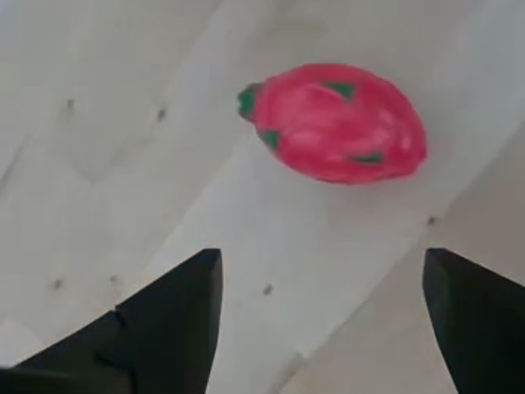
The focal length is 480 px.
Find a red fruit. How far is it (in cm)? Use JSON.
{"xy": [333, 124], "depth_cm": 17.7}
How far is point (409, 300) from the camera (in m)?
0.221
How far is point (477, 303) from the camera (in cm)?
8.2
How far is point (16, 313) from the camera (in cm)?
26.6
